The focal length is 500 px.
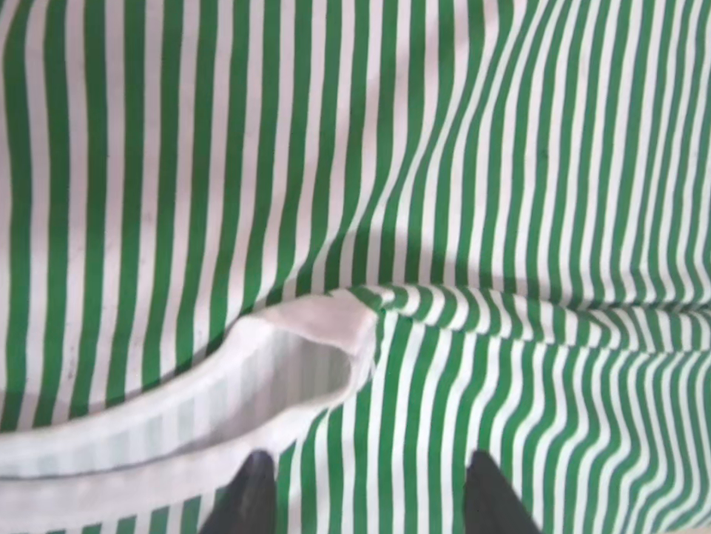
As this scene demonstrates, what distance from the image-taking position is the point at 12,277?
14.4cm

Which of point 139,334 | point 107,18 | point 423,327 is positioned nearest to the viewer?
point 107,18

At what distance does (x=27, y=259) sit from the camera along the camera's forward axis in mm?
144

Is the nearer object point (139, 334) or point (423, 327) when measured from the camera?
point (139, 334)

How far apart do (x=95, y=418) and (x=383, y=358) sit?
9.1cm

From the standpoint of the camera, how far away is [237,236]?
0.157m

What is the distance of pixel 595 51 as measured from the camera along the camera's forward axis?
0.172 m

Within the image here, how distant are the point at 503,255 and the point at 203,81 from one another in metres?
0.116

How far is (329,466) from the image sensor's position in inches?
7.22

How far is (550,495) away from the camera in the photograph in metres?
0.212

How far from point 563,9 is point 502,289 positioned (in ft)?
0.317

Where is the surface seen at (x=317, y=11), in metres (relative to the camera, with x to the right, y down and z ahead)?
(-0.012, -0.074, 0.146)

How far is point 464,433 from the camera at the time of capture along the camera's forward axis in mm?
194

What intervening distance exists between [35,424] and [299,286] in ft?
0.277

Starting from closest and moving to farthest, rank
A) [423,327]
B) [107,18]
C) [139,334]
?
[107,18] < [139,334] < [423,327]

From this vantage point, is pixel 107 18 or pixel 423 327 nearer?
pixel 107 18

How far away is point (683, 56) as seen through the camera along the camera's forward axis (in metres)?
0.181

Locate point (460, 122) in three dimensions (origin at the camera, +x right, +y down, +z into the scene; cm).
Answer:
(3.6, -4.7, 16.5)

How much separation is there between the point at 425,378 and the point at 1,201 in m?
0.141

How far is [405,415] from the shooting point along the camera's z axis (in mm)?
186

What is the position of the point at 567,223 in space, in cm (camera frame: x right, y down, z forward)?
(8.0, -1.6, 18.5)

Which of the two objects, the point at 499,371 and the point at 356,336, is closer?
the point at 356,336

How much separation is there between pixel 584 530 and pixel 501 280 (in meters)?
0.112
